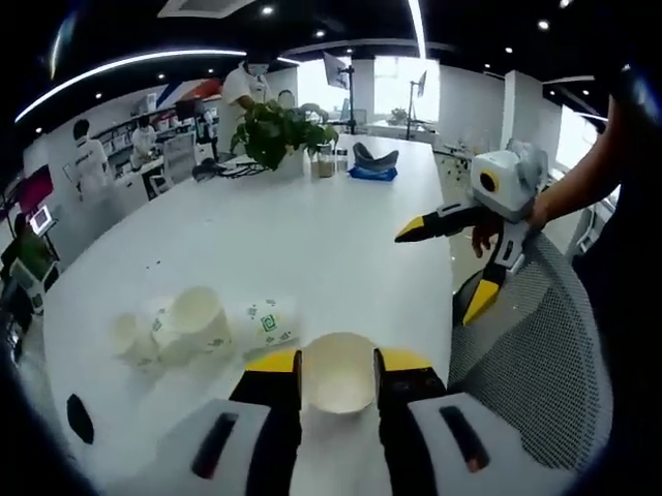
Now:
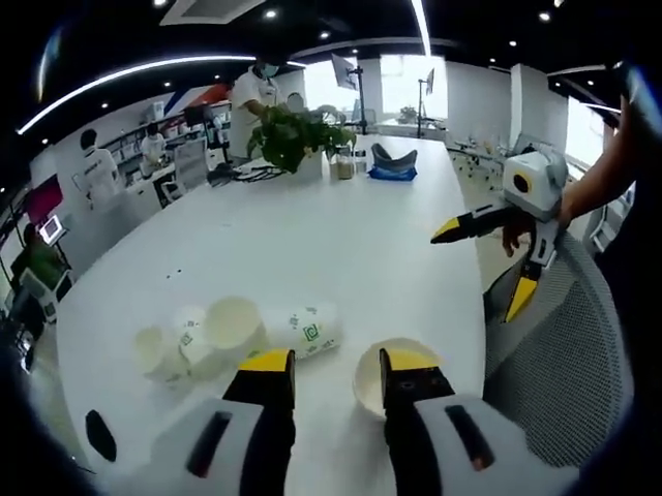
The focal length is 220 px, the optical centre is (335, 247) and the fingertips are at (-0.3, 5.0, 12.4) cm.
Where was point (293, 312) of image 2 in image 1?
[253, 303]
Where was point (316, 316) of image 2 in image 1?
[274, 308]
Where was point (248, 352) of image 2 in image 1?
[212, 340]
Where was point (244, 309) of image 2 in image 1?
[207, 297]
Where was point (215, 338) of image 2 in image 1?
[180, 324]
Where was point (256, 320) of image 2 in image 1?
[217, 308]
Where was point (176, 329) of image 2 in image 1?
[149, 316]
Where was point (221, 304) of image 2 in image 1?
[188, 293]
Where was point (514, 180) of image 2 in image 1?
[481, 178]
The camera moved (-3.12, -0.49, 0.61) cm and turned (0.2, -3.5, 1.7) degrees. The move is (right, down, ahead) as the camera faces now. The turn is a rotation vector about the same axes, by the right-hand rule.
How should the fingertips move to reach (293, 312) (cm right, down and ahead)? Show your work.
In image 1: (253, 303)
Lens distortion: too large to triangulate
Depth ~ 24.1 cm
Right of the camera ~ -4.8 cm
Down from the camera ~ 7.5 cm
From the fingertips = (right, down, depth) - fingertips = (-4.8, 7.5, 24.1) - (-0.3, 5.0, 12.4) = (-4.5, 2.5, 11.7) cm
Between the fingers? no
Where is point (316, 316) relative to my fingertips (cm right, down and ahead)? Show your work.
In image 1: (274, 308)
Lens distortion: too large to triangulate
Depth ~ 24.1 cm
Right of the camera ~ -2.2 cm
Down from the camera ~ 7.9 cm
From the fingertips = (right, down, depth) - fingertips = (-2.2, 7.9, 24.1) - (-0.3, 5.0, 12.4) = (-1.9, 2.9, 11.7) cm
Between the fingers? no
